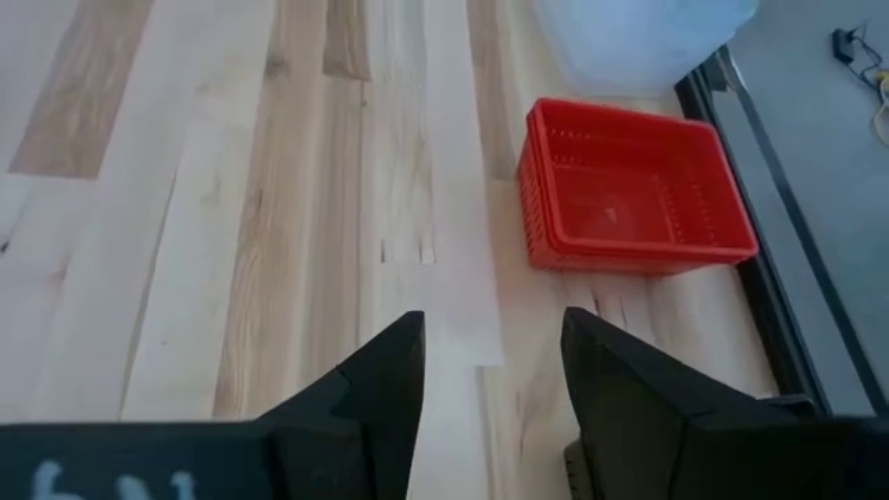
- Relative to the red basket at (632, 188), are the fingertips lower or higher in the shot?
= lower
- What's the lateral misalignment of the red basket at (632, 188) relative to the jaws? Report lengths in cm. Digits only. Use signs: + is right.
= +14
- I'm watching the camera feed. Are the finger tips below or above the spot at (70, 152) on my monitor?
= below
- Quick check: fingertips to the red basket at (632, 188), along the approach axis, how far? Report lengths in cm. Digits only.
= 28
